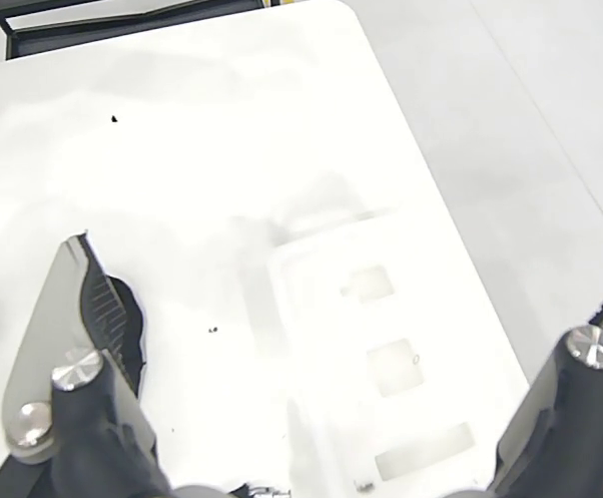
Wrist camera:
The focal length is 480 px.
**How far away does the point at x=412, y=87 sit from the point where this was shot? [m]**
Maybe 1.42 m.

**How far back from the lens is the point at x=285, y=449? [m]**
About 0.49 m.

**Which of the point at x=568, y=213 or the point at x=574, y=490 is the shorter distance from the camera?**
The point at x=574, y=490 is in front.

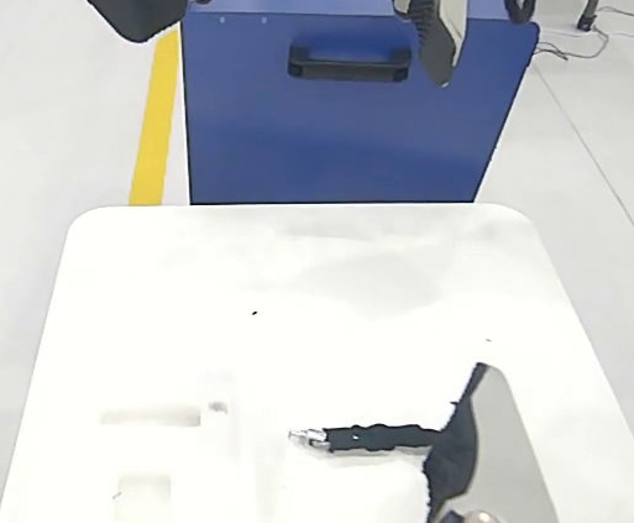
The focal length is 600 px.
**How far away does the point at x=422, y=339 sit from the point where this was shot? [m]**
Maybe 0.69 m.

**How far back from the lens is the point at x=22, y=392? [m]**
About 1.24 m.

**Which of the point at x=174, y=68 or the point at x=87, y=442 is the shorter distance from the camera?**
The point at x=87, y=442 is in front.

